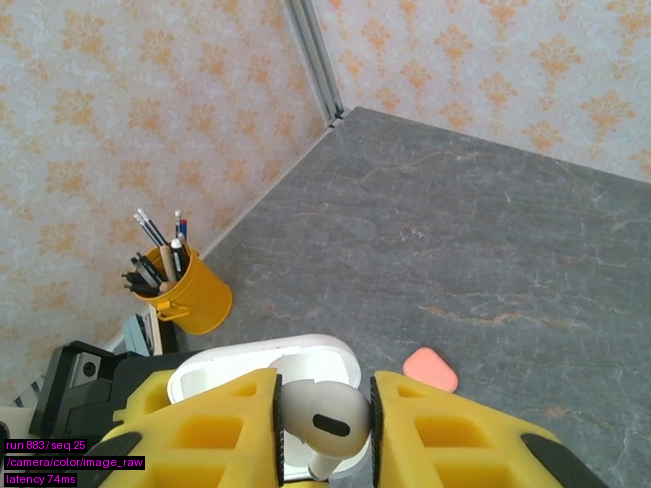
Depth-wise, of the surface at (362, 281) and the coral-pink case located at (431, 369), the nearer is the coral-pink case located at (431, 369).
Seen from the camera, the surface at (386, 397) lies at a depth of 8 cm.
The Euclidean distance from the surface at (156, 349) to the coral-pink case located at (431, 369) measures 37 cm.
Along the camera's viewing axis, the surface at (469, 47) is 56 cm out.
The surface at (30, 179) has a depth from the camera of 52 cm.
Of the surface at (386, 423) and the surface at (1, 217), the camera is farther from the surface at (1, 217).
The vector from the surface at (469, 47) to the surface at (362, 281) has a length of 37 cm.
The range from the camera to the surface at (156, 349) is 55 cm.
